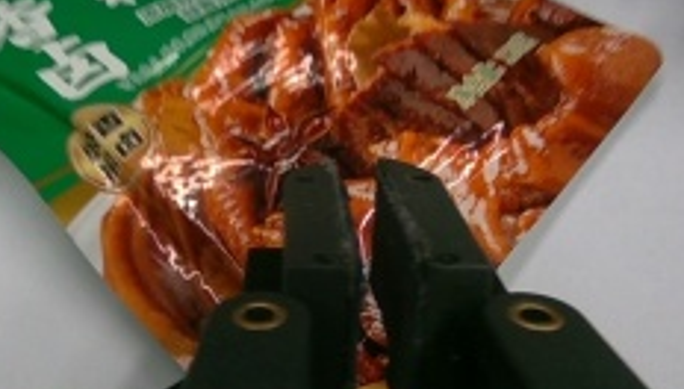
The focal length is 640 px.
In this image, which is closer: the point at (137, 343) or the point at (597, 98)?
point at (137, 343)

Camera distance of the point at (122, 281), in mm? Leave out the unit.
150

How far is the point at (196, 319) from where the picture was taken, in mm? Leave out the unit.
146

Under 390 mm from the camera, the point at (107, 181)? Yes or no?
yes

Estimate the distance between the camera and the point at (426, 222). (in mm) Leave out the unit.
87

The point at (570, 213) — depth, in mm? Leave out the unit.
176

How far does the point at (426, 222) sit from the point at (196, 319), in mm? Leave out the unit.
78

